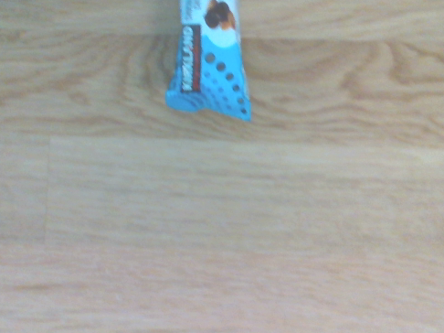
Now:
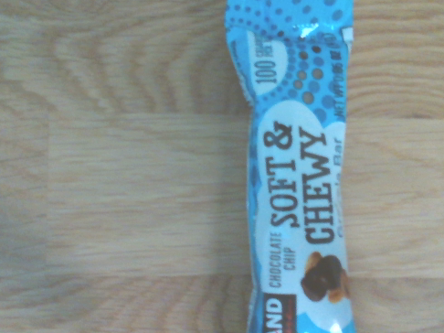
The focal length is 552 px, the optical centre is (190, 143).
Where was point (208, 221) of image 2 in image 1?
[155, 1]
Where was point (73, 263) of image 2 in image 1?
[70, 23]
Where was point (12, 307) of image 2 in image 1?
[33, 48]
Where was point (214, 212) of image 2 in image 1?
out of view
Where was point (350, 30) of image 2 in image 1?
out of view
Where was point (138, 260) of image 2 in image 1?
[111, 23]
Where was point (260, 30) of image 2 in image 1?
out of view
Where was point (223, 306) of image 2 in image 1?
[164, 52]
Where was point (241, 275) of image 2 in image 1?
[176, 34]
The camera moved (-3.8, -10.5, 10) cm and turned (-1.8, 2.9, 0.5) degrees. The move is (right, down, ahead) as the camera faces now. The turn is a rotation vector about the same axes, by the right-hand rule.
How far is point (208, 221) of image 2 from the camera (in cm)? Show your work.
Same point in image 1: (155, 1)
Lens distortion: small
With the camera's turn undone = (155, 1) rotated by (1.8, -2.9, -0.5) degrees = (125, -18)
Parallax in y = -18 - 221 = -239 px
Pixels from centre = -18 - 143 = -161 px
Depth = (focal length · move down - pixels from centre · move ahead) / parallax = (552 · (-10.5) - (-161) · 10) / (-239) = (-5796 - (-1610)) / (-239) = -4186 / (-239) = 17.5 cm
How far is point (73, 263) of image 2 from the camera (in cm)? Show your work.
Same point in image 1: (70, 23)
Lens distortion: small
With the camera's turn undone = (70, 23) rotated by (1.8, -2.9, -0.5) degrees = (38, 4)
Parallax in y = 4 - 263 = -259 px
Pixels from centre = 4 - 143 = -139 px
Depth = (focal length · move down - pixels from centre · move ahead) / parallax = (552 · (-10.5) - (-139) · 10) / (-259) = (-5796 - (-1390)) / (-259) = -4406 / (-259) = 17.0 cm
